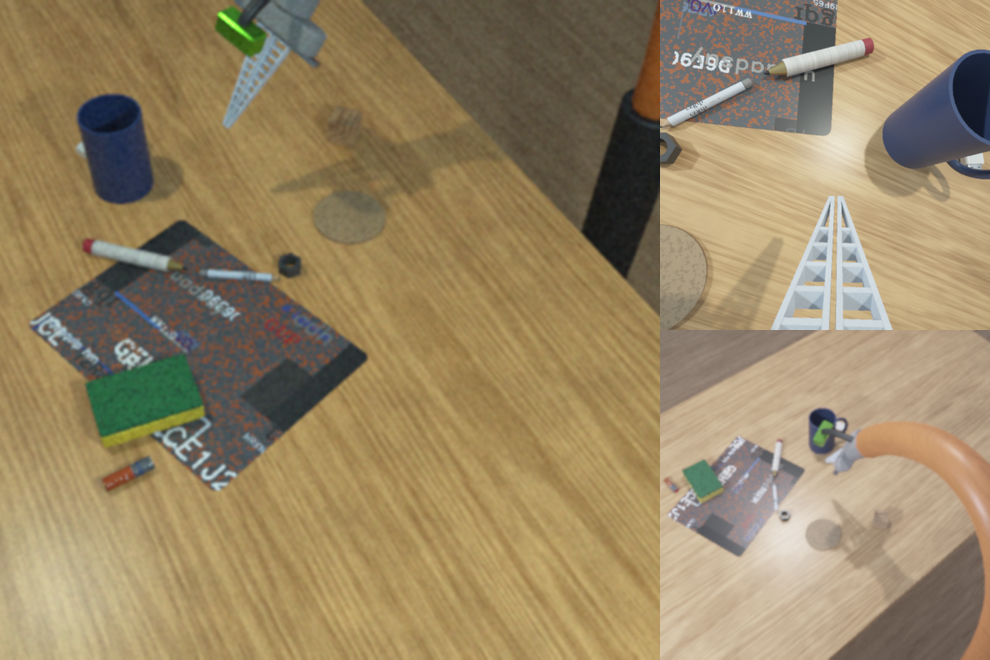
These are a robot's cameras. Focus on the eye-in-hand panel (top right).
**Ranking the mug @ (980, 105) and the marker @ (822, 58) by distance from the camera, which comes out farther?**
The marker is deeper.

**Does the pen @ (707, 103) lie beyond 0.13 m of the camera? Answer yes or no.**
yes

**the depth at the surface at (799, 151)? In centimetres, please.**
Close to 24 cm.

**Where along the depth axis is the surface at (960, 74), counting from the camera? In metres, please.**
Somewhere near 0.19 m.

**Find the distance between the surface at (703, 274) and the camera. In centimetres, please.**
About 20 cm from the camera.

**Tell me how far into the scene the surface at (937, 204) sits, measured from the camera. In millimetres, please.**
256 mm or so.

